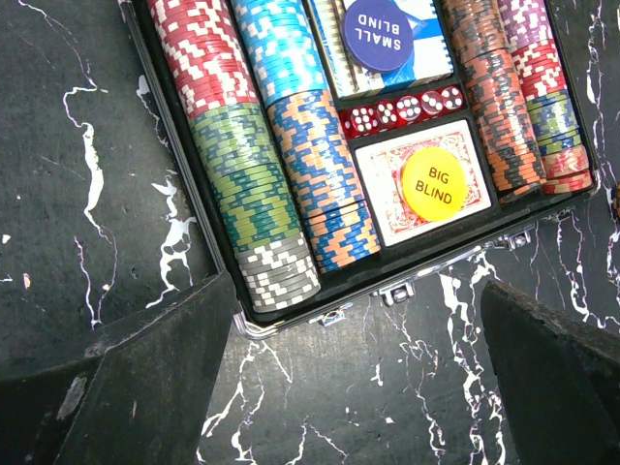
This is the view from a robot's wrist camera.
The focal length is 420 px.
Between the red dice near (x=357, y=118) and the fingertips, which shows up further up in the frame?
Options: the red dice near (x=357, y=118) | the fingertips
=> the red dice near (x=357, y=118)
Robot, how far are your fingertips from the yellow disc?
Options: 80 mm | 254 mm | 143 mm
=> 143 mm
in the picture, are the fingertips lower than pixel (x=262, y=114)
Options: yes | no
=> yes
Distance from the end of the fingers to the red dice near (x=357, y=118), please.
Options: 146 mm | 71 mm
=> 146 mm
